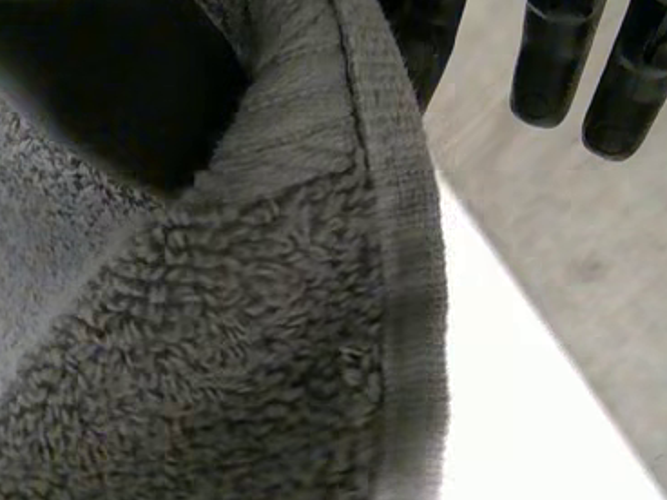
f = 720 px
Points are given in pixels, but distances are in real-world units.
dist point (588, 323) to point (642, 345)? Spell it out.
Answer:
Six centimetres
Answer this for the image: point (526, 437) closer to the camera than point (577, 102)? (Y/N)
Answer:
Y
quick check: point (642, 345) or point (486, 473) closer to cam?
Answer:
Point (486, 473)
